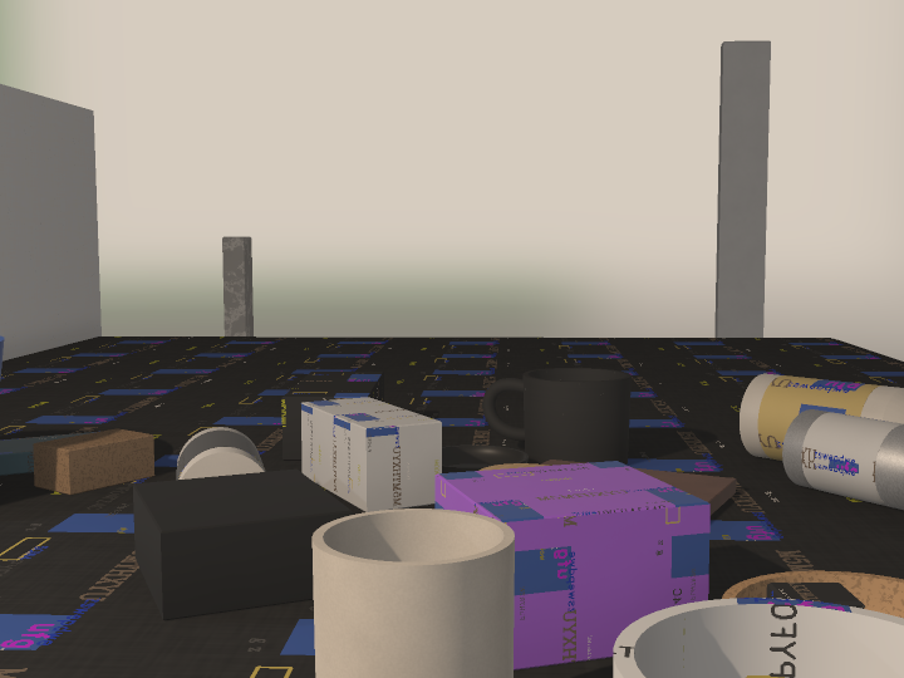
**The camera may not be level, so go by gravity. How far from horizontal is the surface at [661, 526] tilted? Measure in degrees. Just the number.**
90

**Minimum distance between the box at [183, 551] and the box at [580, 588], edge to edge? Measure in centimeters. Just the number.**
3.9

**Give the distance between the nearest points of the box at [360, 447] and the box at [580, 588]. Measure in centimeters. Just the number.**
15.9

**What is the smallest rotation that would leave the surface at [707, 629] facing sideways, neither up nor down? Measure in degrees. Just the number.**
0

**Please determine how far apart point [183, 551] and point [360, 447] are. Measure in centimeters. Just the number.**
19.0

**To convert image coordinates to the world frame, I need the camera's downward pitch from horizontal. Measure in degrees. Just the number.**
6

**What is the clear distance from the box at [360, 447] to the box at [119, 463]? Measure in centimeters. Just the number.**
10.1

